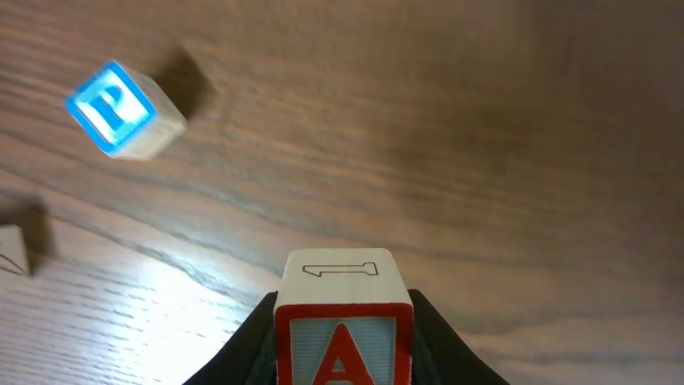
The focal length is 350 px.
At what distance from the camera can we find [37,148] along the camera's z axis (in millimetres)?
176

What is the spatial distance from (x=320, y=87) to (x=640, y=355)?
0.704 ft

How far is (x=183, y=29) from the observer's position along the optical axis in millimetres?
172

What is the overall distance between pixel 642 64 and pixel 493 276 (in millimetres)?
129

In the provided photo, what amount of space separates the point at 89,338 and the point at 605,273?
270mm

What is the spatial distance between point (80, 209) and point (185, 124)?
7.0 centimetres

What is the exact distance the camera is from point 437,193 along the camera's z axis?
175 mm

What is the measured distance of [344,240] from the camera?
0.18 m

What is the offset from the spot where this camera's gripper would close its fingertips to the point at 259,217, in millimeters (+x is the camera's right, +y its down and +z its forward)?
(-40, -21, 82)

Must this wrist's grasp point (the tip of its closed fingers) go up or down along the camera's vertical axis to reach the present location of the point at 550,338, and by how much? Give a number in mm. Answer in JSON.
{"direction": "down", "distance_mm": 41}

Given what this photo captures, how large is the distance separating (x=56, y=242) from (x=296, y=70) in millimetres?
153

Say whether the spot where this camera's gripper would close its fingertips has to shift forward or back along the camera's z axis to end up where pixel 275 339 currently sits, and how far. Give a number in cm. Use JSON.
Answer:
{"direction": "back", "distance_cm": 2.0}

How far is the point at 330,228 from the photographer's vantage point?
176 mm

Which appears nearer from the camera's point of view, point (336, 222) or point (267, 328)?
point (267, 328)

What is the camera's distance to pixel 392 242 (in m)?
0.18

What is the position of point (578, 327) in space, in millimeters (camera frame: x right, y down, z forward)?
(124, 71, 177)

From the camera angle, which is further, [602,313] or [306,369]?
[602,313]

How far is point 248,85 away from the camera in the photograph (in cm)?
17.3

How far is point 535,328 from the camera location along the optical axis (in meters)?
0.18

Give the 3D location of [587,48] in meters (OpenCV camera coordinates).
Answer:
(0.124, -0.071, 0.171)

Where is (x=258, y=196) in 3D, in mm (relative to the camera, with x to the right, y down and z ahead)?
(-41, 3, 176)

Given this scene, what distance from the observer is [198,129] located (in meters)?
0.17

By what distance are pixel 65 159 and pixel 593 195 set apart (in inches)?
10.61

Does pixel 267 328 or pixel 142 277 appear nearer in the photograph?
pixel 267 328

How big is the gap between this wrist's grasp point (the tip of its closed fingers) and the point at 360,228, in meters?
0.08
